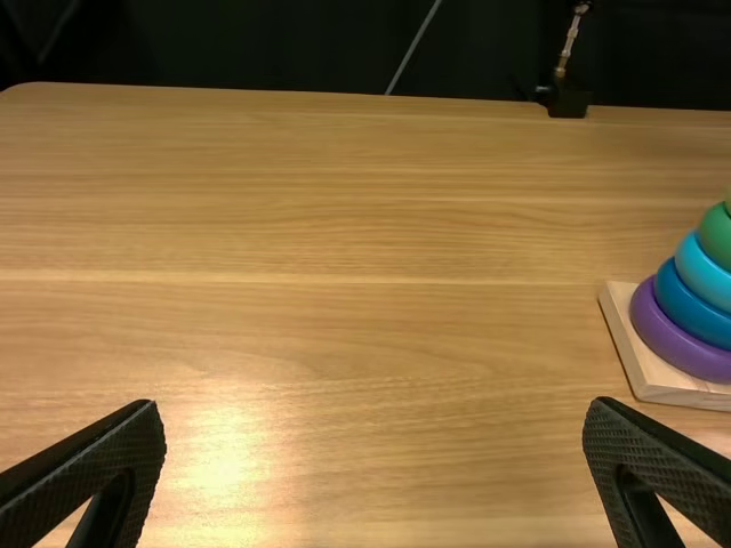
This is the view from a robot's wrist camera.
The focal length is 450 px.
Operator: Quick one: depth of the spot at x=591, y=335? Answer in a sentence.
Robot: From the viewpoint of this photo, the spot at x=591, y=335 is 28.7 cm away.
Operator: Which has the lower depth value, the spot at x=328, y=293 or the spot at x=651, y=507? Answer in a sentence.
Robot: Between the spot at x=651, y=507 and the spot at x=328, y=293, the nearer to the camera turns out to be the spot at x=651, y=507.
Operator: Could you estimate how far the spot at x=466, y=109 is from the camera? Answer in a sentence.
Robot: Along the camera's viewing axis, the spot at x=466, y=109 is 55.9 cm out.
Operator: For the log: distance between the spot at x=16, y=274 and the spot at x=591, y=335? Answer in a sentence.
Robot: The real-world distance between the spot at x=16, y=274 and the spot at x=591, y=335 is approximately 38.5 cm.
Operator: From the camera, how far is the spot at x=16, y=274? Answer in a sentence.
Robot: The depth of the spot at x=16, y=274 is 30.0 cm.
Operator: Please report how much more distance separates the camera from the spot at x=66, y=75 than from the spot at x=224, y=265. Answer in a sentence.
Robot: Compared with the spot at x=224, y=265, the spot at x=66, y=75 is farther from the lens by 27.3 cm.
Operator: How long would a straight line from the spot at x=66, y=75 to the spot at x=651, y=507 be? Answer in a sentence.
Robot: The estimated distance from the spot at x=651, y=507 to the spot at x=66, y=75 is 75.1 cm.
